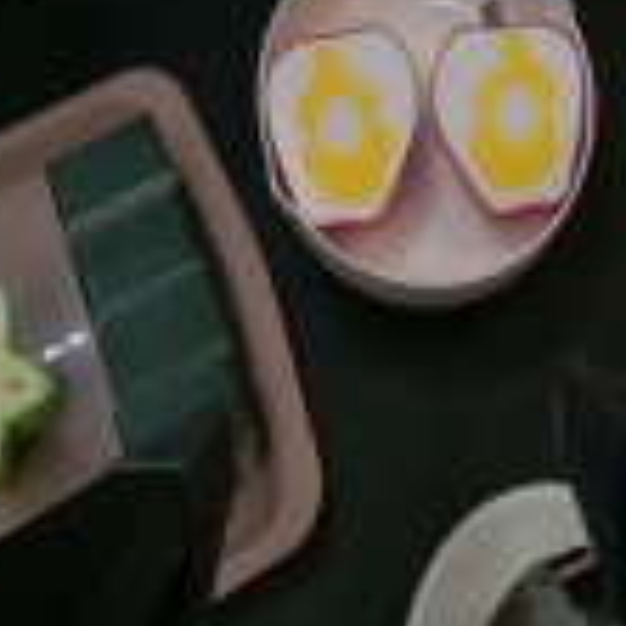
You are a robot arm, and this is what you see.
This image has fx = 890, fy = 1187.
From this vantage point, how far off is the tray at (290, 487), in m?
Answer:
0.31 m.
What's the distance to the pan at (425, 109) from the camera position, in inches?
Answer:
13 in.
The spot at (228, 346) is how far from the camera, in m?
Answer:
0.30 m.
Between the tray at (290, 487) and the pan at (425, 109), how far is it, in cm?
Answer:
12 cm.
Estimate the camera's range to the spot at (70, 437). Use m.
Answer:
0.33 m.
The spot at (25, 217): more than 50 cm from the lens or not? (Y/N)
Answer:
N.
